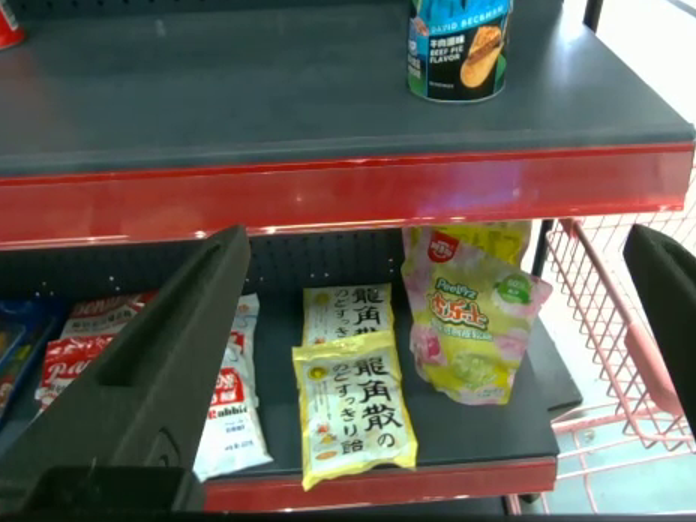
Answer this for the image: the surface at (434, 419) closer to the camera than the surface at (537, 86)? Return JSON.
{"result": false}
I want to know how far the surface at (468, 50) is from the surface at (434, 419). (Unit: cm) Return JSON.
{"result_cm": 45.6}
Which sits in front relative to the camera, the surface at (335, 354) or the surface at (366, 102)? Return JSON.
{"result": "surface at (366, 102)"}
